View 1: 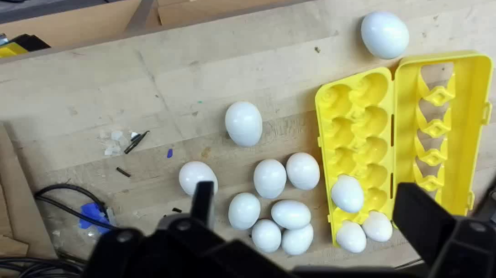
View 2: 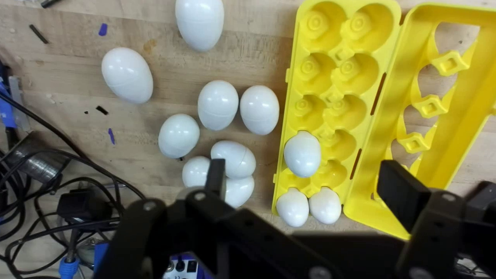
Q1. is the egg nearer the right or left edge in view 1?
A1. Right

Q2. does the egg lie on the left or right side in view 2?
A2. Left

